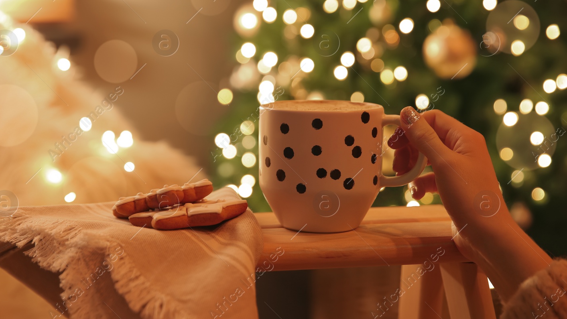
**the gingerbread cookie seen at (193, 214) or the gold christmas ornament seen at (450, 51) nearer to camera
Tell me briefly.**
Looks like the gingerbread cookie.

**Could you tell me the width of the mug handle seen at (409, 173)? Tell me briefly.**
Close to 3.7 centimeters.

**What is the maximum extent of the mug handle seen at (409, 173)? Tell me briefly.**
I'd guess 5.4 centimeters.

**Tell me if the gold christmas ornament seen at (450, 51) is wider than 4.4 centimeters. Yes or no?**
Yes

